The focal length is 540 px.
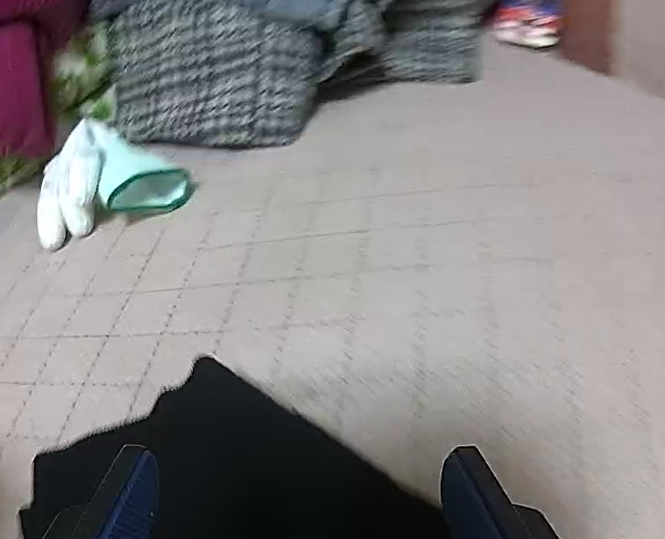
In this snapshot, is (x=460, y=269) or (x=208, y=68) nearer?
(x=460, y=269)

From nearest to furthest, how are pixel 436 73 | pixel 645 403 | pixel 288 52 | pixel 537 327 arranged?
pixel 645 403, pixel 537 327, pixel 288 52, pixel 436 73

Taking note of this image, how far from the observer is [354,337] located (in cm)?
25.9

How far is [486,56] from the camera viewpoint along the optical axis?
1.651 ft

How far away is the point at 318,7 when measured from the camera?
39.9cm

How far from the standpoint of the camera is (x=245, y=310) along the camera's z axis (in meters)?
0.283

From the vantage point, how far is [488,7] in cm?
51.1

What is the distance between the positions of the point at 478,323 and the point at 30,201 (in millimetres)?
389

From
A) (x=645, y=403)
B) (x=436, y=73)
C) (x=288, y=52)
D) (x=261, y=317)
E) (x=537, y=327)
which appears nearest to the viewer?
(x=645, y=403)

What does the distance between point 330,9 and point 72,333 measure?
0.308 meters

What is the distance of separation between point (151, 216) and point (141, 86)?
162mm

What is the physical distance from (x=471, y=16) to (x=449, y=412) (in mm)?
431

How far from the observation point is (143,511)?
99mm

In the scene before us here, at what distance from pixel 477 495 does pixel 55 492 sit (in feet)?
0.518

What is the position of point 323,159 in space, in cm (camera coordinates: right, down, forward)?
(-0.6, -8.0, 38.7)

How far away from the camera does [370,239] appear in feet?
1.022

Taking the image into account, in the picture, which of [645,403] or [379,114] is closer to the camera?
[645,403]

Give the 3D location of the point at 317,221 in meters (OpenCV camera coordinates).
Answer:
(-0.009, -0.029, 0.331)

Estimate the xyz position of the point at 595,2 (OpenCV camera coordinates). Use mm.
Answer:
(267, -274, 452)

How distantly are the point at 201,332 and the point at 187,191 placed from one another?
139 millimetres

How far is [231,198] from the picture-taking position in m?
0.367

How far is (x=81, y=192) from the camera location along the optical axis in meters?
0.340

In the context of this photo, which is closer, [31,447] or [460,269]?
[31,447]
